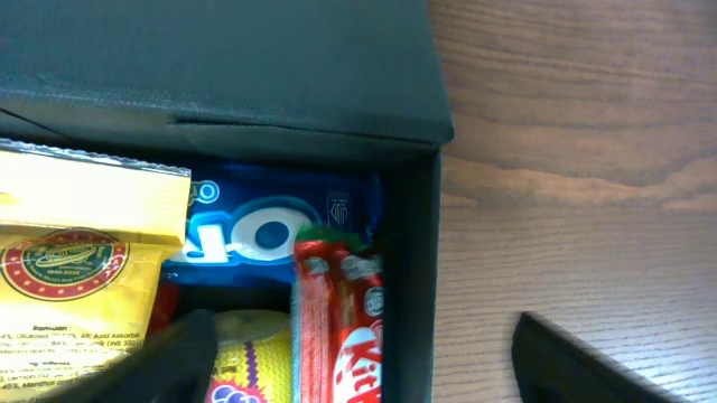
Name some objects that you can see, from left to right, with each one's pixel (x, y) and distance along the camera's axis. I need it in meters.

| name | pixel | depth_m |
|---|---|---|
| yellow snack packet | [85, 239] | 0.114 |
| blue snack packet | [243, 222] | 0.132 |
| red candy wrapper | [338, 292] | 0.126 |
| black box | [344, 84] | 0.106 |

